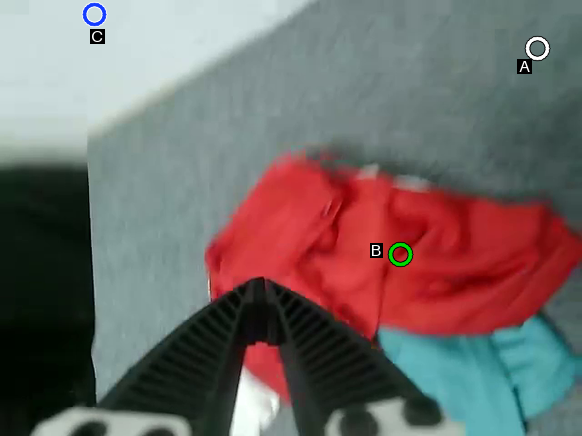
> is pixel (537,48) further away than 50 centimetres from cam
No.
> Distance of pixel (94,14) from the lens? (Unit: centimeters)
40.6 centimetres.
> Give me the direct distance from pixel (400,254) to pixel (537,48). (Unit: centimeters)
19.8 centimetres.
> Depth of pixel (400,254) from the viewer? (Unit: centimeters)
26.6 centimetres.
